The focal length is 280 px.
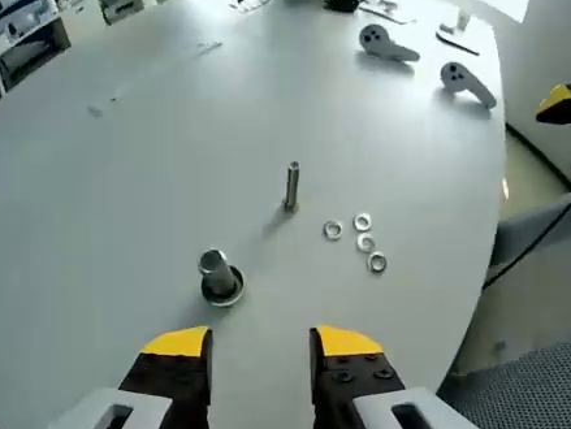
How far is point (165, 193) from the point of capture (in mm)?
275

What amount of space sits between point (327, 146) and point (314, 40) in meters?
0.328

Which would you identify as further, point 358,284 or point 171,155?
point 171,155

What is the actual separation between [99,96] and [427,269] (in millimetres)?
563

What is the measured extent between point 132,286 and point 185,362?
0.180m

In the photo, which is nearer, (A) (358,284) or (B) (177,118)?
(A) (358,284)

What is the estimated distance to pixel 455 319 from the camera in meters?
0.215

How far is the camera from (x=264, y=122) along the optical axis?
0.338m

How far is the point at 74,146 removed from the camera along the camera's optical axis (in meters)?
0.316

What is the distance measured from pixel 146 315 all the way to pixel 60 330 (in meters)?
0.103

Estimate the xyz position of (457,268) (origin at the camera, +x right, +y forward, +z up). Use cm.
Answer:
(17.9, 24.3, -5.6)

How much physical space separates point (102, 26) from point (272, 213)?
2.939m

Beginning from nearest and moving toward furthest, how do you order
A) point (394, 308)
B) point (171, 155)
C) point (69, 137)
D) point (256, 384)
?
1. point (256, 384)
2. point (394, 308)
3. point (171, 155)
4. point (69, 137)

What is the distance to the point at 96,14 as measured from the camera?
5.386 ft

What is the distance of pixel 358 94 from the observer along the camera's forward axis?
1.263 feet

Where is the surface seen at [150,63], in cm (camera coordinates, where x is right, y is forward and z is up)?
(-26.4, 44.3, 30.5)

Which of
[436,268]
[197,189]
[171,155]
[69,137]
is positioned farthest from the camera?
[69,137]

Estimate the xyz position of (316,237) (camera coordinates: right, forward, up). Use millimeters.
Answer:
(29, 256, -21)

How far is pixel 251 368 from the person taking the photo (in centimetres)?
19.2

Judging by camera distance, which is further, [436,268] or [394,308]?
[436,268]

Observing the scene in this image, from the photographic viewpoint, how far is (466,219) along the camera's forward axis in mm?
275

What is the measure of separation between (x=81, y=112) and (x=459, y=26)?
4.224 feet

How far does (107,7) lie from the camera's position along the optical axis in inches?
97.26
